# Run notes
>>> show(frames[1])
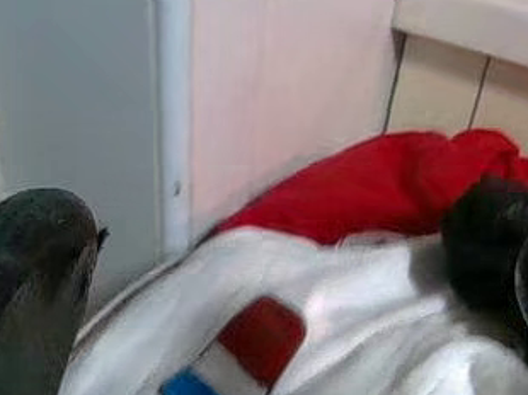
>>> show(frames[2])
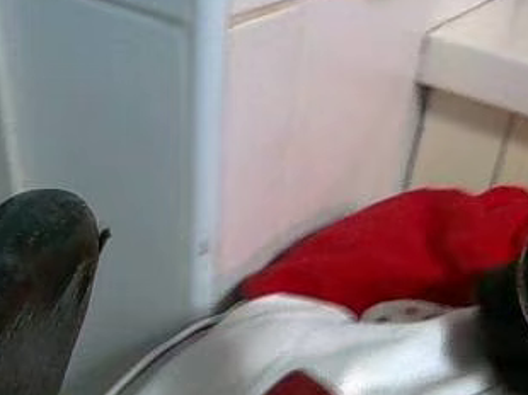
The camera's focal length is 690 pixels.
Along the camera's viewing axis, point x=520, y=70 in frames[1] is 0.443m out.
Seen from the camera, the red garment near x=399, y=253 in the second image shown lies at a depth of 0.317m.
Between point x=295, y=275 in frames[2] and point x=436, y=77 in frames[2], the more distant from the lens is point x=436, y=77 in frames[2].
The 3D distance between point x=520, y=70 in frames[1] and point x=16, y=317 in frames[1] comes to 0.429m.
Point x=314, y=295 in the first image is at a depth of 0.228m.
